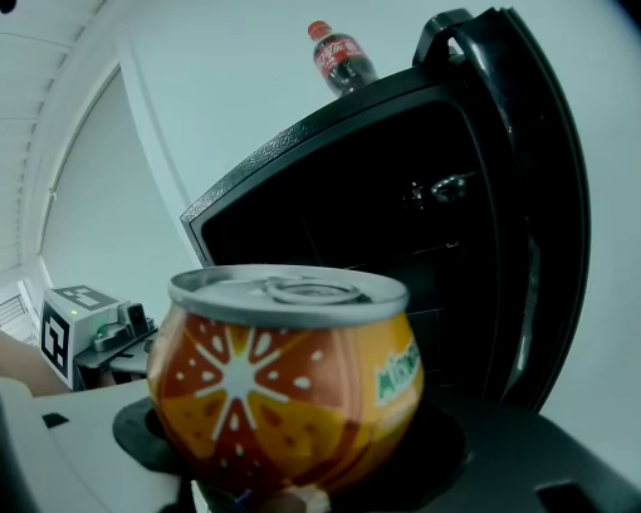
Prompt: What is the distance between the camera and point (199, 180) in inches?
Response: 22.4 inches

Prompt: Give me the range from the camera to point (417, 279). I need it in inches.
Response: 18.3 inches

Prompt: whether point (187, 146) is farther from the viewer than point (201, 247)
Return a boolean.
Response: true

